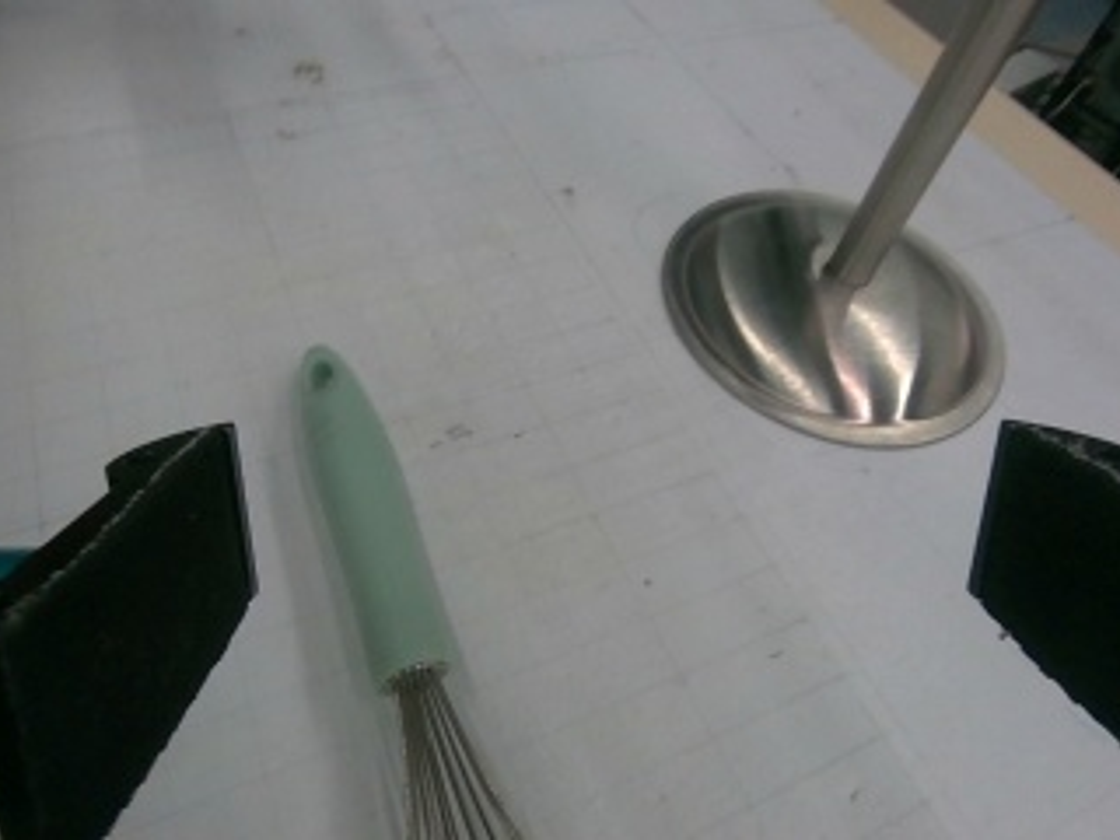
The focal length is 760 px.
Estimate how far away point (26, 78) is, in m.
0.367
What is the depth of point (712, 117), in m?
0.406
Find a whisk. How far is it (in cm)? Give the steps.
Position in the image: (453, 803)
Edges: (353, 613), (436, 585)
Size in pixels = √((436 − 353)² + (613 − 585)²) = 88 px
Physical size ≈ 2.4 cm
Depth = focal length × physical size ÷ size in pixels = 760 × 2.4 ÷ 88 = 20.7 cm
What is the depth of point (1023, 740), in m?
0.226
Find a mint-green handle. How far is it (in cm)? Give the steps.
Position in the image: (362, 488)
Edges: (328, 524), (408, 499)
Size in pixels = √((408 − 328)² + (524 − 499)²) = 84 px
Physical size ≈ 2.5 cm
Depth = focal length × physical size ÷ size in pixels = 760 × 2.5 ÷ 84 = 22.6 cm
